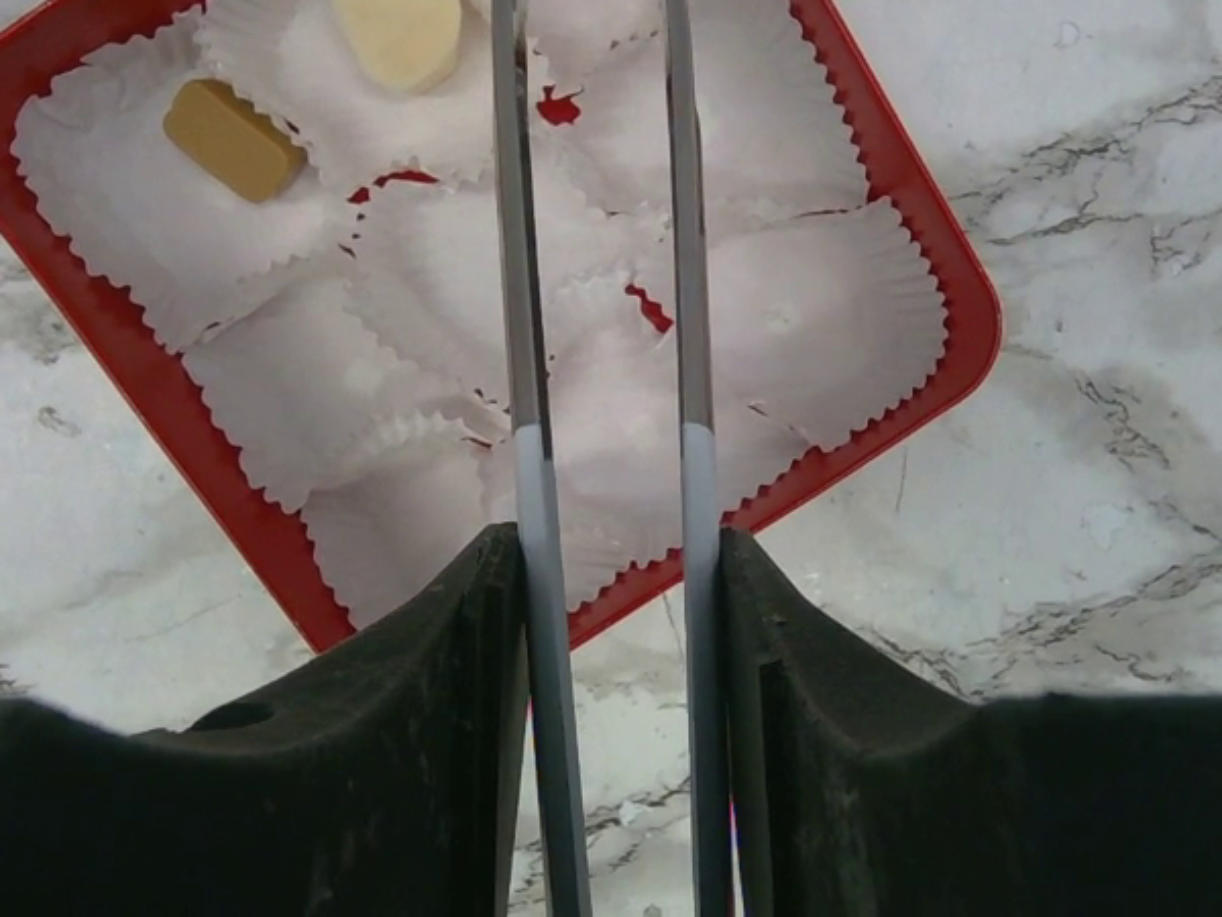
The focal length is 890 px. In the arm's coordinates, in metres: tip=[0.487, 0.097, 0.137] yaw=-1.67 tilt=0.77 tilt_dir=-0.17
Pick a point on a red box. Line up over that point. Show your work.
Red box: pixel (127, 11)
Going straight down, the gripper lands at: (617, 459)
Offset right in the picture ~ -0.111 m
Offset up in the picture ~ 0.111 m
Picture right, in the arm's axes = (cos(yaw), sin(yaw)) = (cos(-1.67), sin(-1.67)) = (-0.099, -0.995)
Picture up, in the arm's axes = (-sin(yaw), cos(yaw)) = (0.995, -0.099)
Move = offset right * picture right + offset up * picture up = -0.111 * (-0.099, -0.995) + 0.111 * (0.995, -0.099) = (0.121, 0.099) m
New position = tip + move = (0.487, 0.097) + (0.121, 0.099) = (0.608, 0.196) m
Length of the move = sqrt(0.121**2 + 0.099**2) = 0.156 m
Lined up already (within 0.02 m)? 0.156 >= 0.02, so no
